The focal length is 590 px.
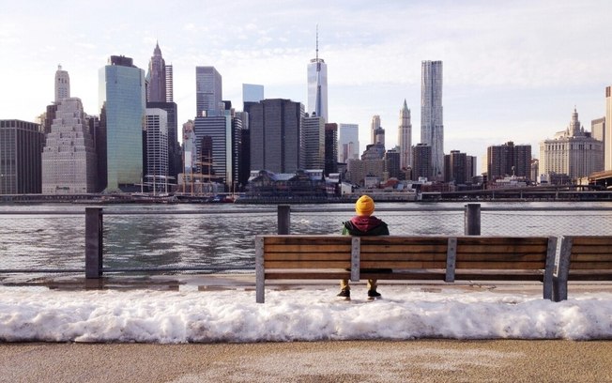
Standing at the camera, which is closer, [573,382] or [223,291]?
[573,382]

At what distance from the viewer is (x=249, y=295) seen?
23.2 ft

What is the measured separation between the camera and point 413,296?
22.7 ft

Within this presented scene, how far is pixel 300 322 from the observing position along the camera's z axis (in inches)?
217

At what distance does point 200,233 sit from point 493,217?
1173 inches

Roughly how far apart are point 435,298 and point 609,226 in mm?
43484

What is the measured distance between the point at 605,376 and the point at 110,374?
12.2ft

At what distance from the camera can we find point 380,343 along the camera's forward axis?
17.1 ft

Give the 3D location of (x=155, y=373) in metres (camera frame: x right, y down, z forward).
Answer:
(-1.15, 1.39, 4.49)

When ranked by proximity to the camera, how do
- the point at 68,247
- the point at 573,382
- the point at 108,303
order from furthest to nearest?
the point at 68,247
the point at 108,303
the point at 573,382

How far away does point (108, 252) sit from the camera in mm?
27859

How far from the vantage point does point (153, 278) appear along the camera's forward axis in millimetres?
8898

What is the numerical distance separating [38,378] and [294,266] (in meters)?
2.75

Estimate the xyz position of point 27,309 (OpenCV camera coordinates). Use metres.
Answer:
(-2.73, 1.16, 5.76)

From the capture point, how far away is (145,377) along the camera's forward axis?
4.39m

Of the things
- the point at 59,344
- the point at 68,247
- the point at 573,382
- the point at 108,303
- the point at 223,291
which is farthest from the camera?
the point at 68,247

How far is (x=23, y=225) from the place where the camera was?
47281 mm

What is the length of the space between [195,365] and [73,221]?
55.9 meters

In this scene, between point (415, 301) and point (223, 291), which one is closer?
point (415, 301)

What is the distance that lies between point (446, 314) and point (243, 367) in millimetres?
2141

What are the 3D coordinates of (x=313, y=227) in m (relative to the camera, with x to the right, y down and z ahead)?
(0.55, 2.81, 45.72)

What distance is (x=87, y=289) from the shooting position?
7.80 metres

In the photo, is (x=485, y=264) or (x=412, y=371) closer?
(x=412, y=371)
